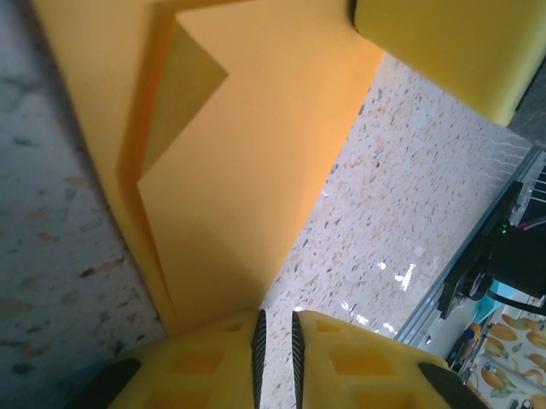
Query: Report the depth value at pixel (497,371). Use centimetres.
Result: 424 centimetres
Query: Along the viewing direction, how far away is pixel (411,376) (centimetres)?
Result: 6 centimetres
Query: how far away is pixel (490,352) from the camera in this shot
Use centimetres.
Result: 435 centimetres
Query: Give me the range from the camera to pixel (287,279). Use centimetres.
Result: 10 centimetres
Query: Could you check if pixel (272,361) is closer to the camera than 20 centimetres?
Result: yes
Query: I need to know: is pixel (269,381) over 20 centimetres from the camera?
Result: no
